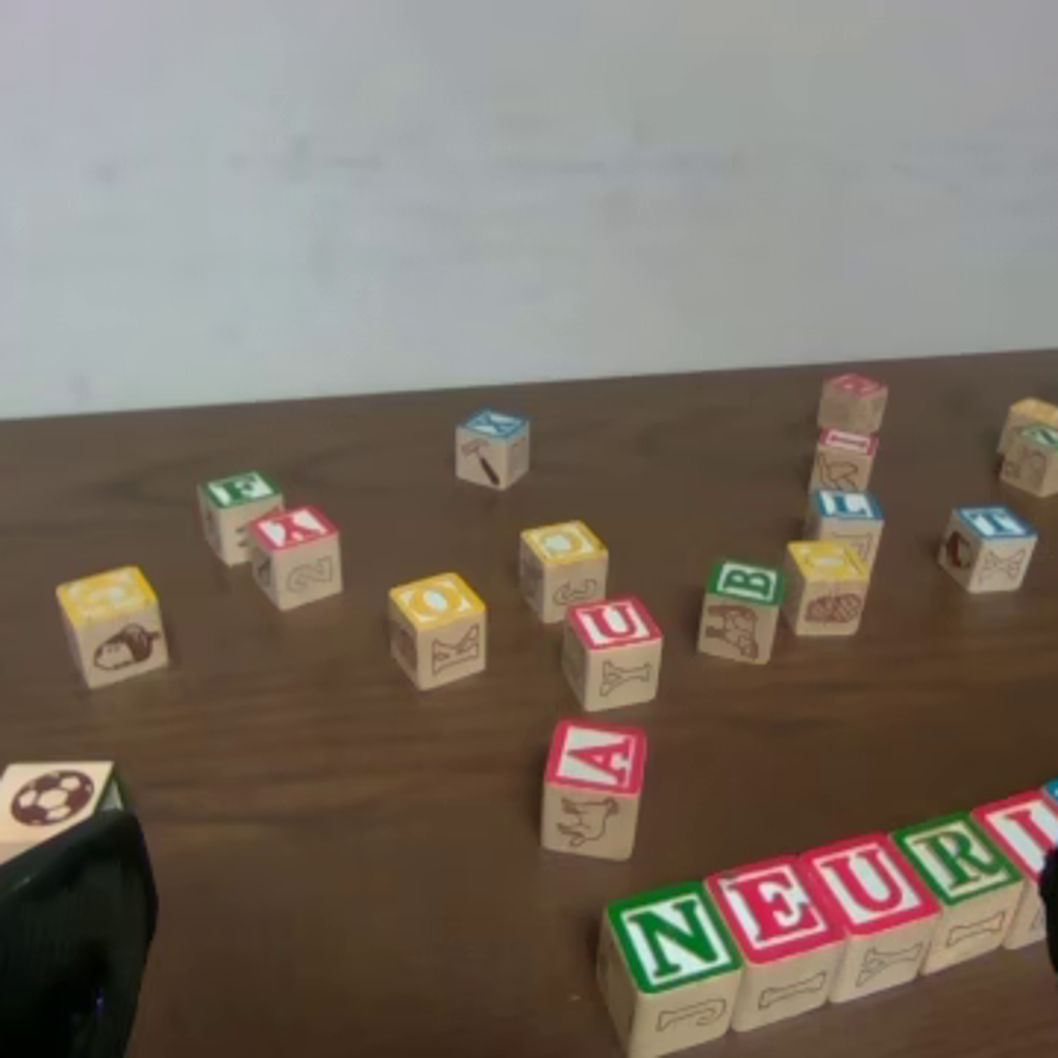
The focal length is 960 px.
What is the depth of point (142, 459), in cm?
52.2
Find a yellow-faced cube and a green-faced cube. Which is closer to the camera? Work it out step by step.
Yellow-faced cube: pixel (439, 612), depth ≈ 36.5 cm
Green-faced cube: pixel (242, 498), depth ≈ 42.8 cm
Comparison: 36.5 < 42.8
Closer to the camera: yellow-faced cube
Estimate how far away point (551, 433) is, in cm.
58.1
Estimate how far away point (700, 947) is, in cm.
24.7
